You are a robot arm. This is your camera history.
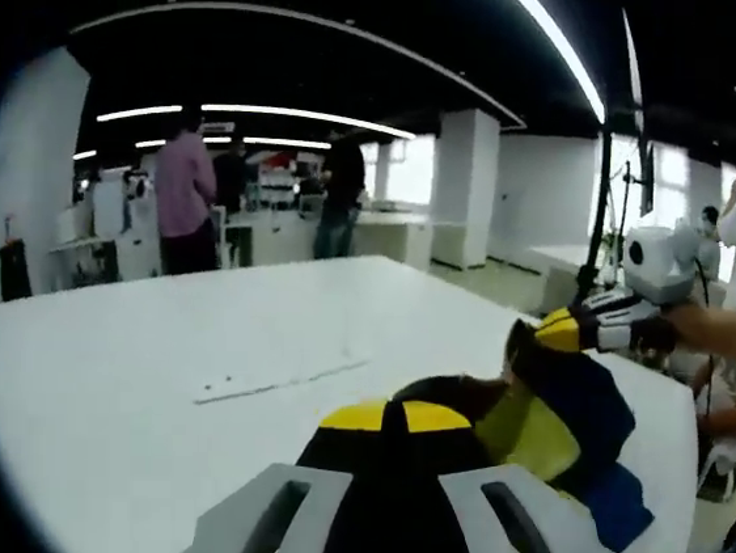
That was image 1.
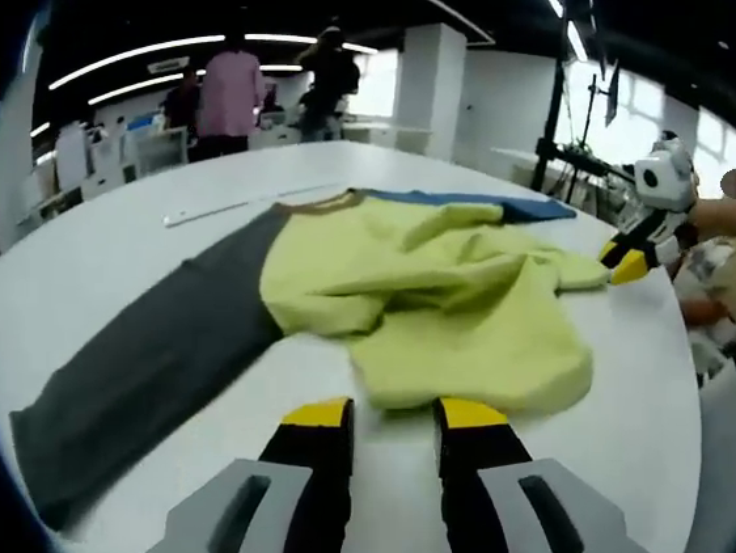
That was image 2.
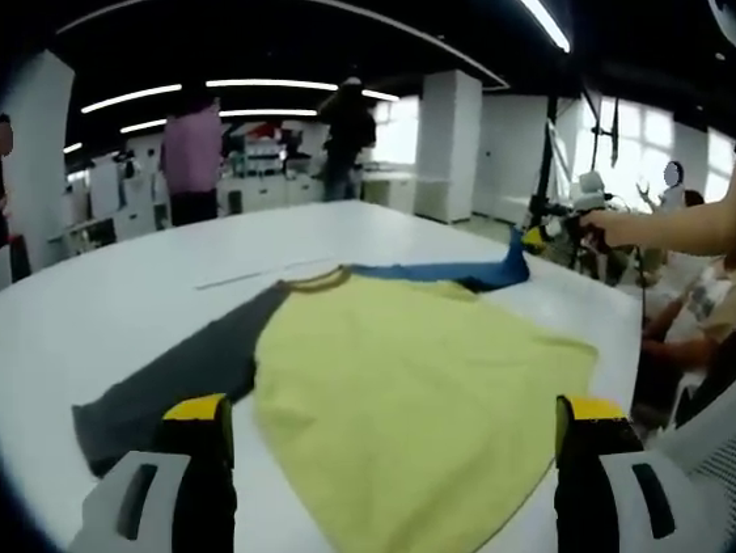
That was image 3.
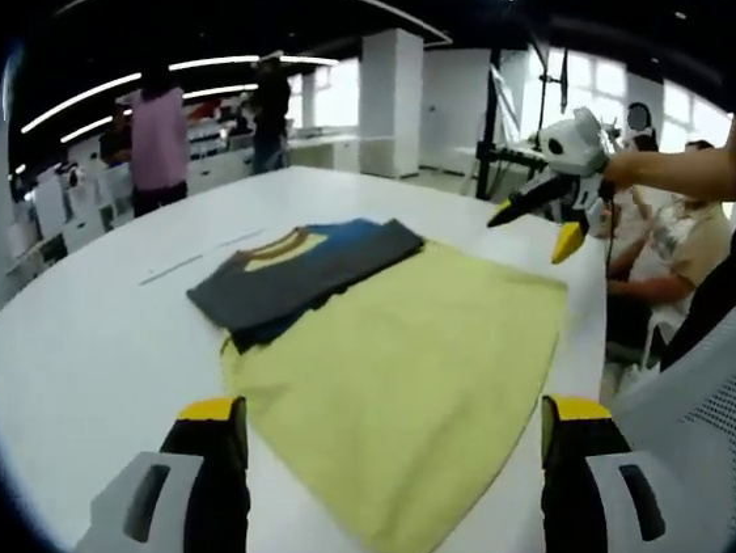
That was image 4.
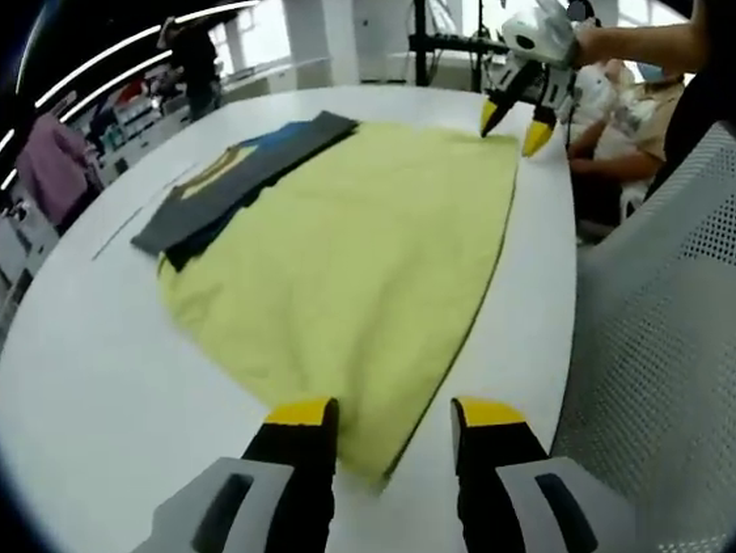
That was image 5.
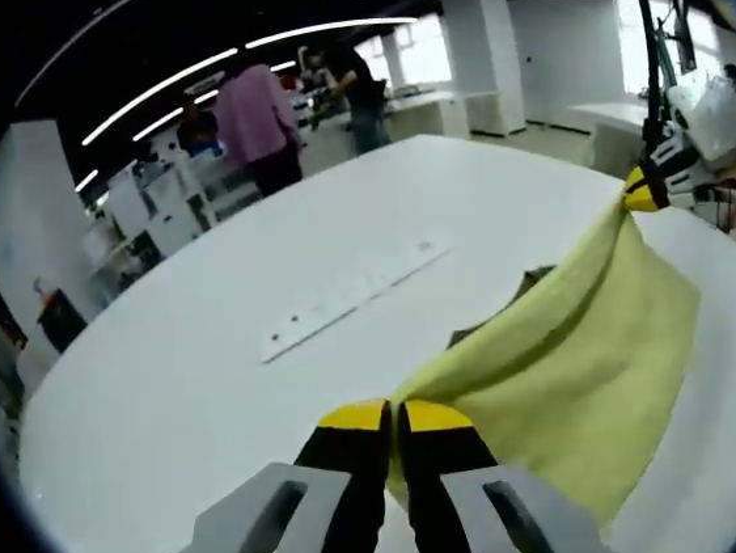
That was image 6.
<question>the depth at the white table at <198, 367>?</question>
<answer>Looks like 31.0 centimeters.</answer>
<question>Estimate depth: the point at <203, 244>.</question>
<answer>It's about 65.5 centimeters away.</answer>
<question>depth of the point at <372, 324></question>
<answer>Roughly 29.6 centimeters from the viewpoint.</answer>
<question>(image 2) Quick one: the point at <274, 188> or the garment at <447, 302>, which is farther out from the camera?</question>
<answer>The point at <274, 188> is more distant.</answer>
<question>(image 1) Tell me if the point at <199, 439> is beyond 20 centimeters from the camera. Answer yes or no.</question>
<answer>yes</answer>
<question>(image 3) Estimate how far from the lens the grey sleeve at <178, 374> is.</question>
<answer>23.9 centimeters from the camera.</answer>
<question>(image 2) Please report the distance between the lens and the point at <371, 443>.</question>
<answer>About 10.8 centimeters from the camera.</answer>
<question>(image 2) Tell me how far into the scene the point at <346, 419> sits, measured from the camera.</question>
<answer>That's 9.2 centimeters.</answer>
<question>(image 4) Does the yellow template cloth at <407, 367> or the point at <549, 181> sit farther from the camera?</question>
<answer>The point at <549, 181>.</answer>
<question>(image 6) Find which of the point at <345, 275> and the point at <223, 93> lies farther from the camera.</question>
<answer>The point at <223, 93> is the more distant one.</answer>
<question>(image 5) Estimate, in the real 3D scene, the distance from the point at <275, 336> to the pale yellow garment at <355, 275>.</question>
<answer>They're about 6.4 centimeters apart.</answer>
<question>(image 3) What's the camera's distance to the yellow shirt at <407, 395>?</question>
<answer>Roughly 24.3 centimeters from the viewpoint.</answer>
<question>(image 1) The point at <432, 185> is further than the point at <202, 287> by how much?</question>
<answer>It's 393.0 centimeters farther away.</answer>
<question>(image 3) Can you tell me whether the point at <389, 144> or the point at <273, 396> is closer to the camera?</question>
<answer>The point at <273, 396> is nearer the lens.</answer>
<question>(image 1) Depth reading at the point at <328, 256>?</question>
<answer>235.1 centimeters from the camera.</answer>
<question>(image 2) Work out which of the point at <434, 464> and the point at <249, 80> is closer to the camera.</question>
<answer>the point at <434, 464></answer>
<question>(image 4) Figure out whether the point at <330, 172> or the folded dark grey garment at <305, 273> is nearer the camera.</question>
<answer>the folded dark grey garment at <305, 273></answer>
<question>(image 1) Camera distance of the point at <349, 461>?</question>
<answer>6.5 centimeters, roughly.</answer>
